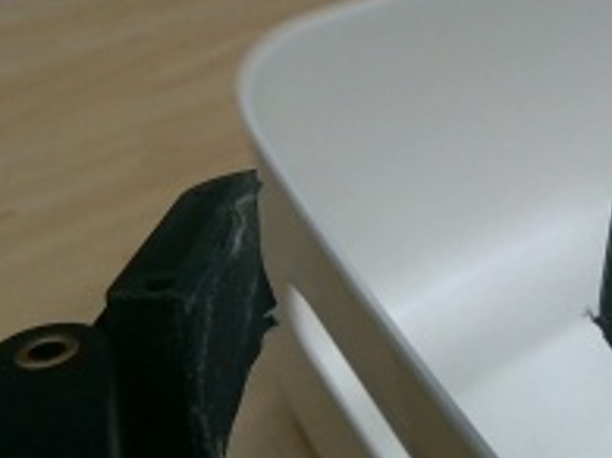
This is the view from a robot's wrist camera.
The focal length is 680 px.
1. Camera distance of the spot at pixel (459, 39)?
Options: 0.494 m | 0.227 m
0.227 m
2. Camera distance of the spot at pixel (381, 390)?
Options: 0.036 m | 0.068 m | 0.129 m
0.129 m
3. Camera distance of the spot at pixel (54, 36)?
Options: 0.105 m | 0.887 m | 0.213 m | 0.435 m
0.435 m
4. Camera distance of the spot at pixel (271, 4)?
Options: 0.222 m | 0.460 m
0.460 m
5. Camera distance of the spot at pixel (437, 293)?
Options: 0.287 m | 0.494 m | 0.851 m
0.287 m
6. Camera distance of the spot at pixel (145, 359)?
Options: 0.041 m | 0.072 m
0.072 m
